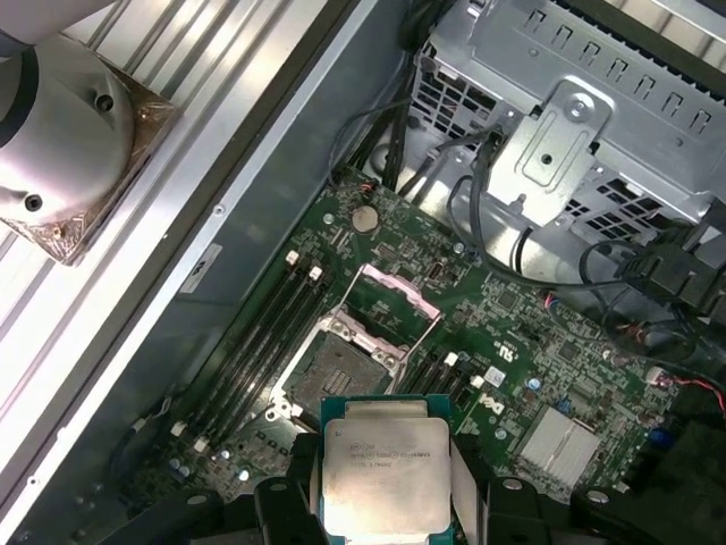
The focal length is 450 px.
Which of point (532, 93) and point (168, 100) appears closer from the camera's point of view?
point (532, 93)

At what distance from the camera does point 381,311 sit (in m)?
0.337

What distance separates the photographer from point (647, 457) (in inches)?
12.81

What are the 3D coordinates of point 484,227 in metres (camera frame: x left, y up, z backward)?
(-0.098, 0.039, -0.355)

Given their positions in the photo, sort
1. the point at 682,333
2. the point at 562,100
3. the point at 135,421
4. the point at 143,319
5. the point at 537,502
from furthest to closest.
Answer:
the point at 682,333 → the point at 135,421 → the point at 562,100 → the point at 143,319 → the point at 537,502

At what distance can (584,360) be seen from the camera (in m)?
0.332

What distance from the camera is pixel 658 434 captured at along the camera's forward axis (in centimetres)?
32.5

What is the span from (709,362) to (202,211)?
14.00 inches

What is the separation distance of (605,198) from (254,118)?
232 mm

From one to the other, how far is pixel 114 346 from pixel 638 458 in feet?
1.153

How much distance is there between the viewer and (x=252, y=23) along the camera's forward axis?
1.240 ft

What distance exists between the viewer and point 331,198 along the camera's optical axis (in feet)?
1.132

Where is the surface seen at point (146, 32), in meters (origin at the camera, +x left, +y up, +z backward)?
(0.182, 0.210, -0.381)

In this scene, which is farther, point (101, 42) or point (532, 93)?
point (101, 42)

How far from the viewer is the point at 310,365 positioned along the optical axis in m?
0.333

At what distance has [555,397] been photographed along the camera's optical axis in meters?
0.331

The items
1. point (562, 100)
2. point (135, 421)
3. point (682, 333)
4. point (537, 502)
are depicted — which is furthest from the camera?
point (682, 333)

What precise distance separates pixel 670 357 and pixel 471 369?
5.77 inches

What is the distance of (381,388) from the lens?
32.9 centimetres

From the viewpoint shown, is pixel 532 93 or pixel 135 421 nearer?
pixel 532 93

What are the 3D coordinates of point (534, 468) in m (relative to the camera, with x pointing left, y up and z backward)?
(-0.127, -0.138, -0.324)

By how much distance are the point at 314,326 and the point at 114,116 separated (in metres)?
0.222

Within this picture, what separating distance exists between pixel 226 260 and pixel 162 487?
19.6 centimetres
